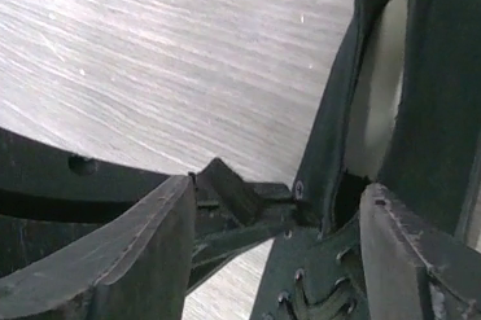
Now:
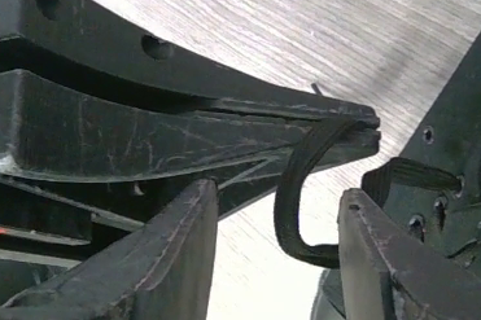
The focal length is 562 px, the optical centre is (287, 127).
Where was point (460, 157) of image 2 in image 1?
[320, 202]
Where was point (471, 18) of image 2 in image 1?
hidden
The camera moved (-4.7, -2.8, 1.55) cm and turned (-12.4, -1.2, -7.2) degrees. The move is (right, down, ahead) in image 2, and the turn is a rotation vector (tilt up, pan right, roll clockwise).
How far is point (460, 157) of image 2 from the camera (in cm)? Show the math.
Match in image 1: (320, 202)
Lens distortion: small
Corrected for the turn = (320, 202) rotated by (12.4, 1.2, 7.2) degrees = (330, 84)
Parallax in x = 330 - 460 = -130 px
Pixels from centre = 330 - 287 = 43 px
Depth = (focal length * move right - pixels from centre * move ahead) / parallax = (562 * (-4.7) - 43 * 1.55) / (-130) = (-2641.4 - 66.65) / (-130) = -2708.05 / (-130) = 20.8 cm
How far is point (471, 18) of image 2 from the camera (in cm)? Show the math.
Match in image 1: hidden, so can't triangulate
Depth by eye: about 25.1 cm
